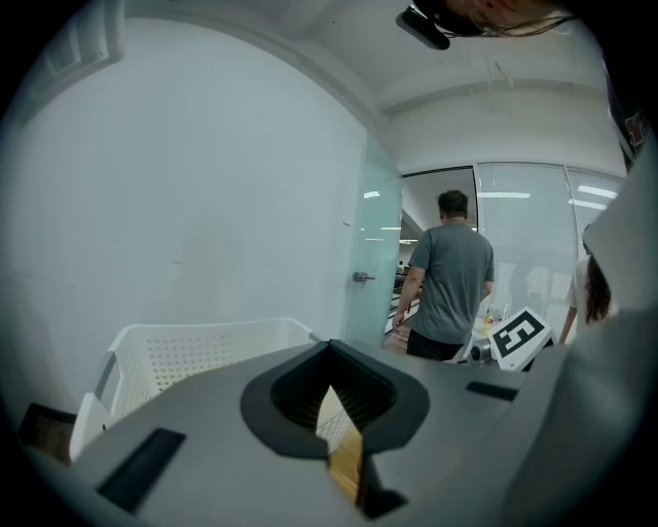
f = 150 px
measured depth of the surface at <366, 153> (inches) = 48
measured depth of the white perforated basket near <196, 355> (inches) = 9
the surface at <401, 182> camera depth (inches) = 70
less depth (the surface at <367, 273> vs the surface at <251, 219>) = surface at <251, 219>
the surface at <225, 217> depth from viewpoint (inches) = 25
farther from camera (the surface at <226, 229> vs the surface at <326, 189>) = surface at <326, 189>
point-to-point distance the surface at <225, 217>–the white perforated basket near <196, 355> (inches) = 24
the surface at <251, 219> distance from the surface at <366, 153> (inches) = 47
